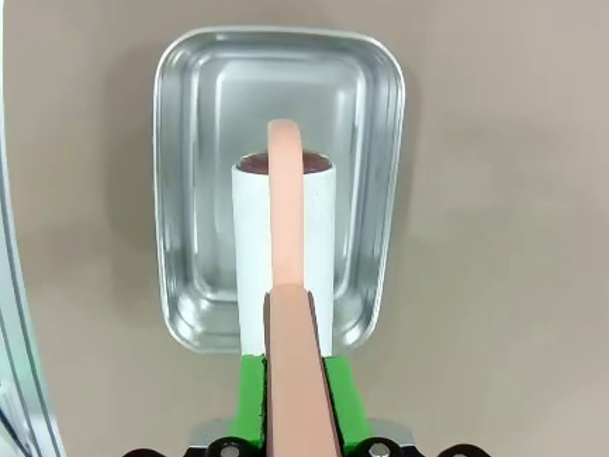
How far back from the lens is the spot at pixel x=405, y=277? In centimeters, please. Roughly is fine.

35 cm.

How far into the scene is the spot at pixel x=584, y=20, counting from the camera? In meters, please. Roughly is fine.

0.30 m.

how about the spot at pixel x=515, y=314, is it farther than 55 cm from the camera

No.

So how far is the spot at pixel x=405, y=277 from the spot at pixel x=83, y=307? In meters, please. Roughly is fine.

0.23 m.

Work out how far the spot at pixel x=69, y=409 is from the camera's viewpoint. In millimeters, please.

372 mm.

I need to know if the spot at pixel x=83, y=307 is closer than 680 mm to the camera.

Yes.

